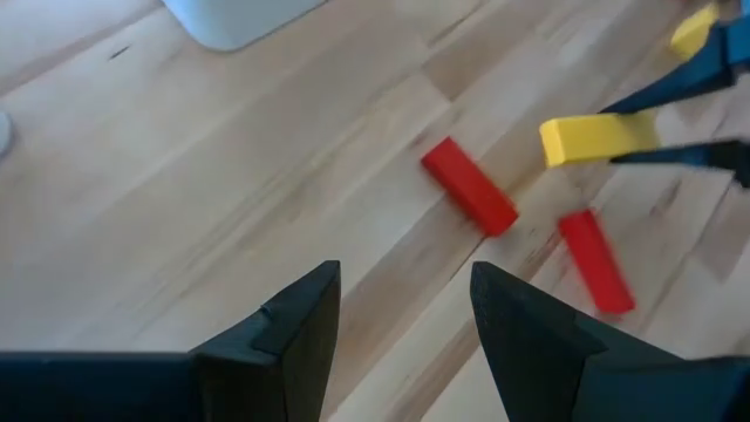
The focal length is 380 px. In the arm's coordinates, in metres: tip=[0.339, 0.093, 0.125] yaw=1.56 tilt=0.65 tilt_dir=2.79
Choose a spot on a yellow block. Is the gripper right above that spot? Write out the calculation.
Yellow block: at (581, 138)
Going straight down, the gripper lands at: (341, 299)
Offset right in the picture ≈ 0.145 m
Offset up in the picture ≈ 0.100 m
Picture right, in the arm's axes = (cos(yaw), sin(yaw)) = (cos(1.56), sin(1.56)) = (0.011, 1.000)
Picture up, in the arm's axes = (-sin(yaw), cos(yaw)) = (-1.000, 0.011)
Move = offset right · picture right + offset up · picture up = 0.145 · (0.011, 1.000) + 0.100 · (-1.000, 0.011) = (-0.098, 0.146) m
Goal = tip + move = (0.339, 0.093) + (-0.098, 0.146) = (0.241, 0.239) m
Distance to move = √((-0.098)² + 0.146²) = 0.176 m
Lined up (within 0.02 m)? 0.176 ≥ 0.02, so no
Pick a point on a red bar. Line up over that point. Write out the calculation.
Red bar: at (483, 201)
Going straight down, the gripper lands at: (341, 299)
Offset right in the picture ≈ 0.094 m
Offset up in the picture ≈ 0.066 m
Picture right, in the arm's axes = (cos(yaw), sin(yaw)) = (cos(1.56), sin(1.56)) = (0.011, 1.000)
Picture up, in the arm's axes = (-sin(yaw), cos(yaw)) = (-1.000, 0.011)
Move = offset right · picture right + offset up · picture up = 0.094 · (0.011, 1.000) + 0.066 · (-1.000, 0.011) = (-0.065, 0.095) m
Goal = tip + move = (0.339, 0.093) + (-0.065, 0.095) = (0.274, 0.188) m
Distance to move = √((-0.065)² + 0.095²) = 0.115 m
Lined up before moving (within 0.02 m)? 0.115 ≥ 0.02, so no
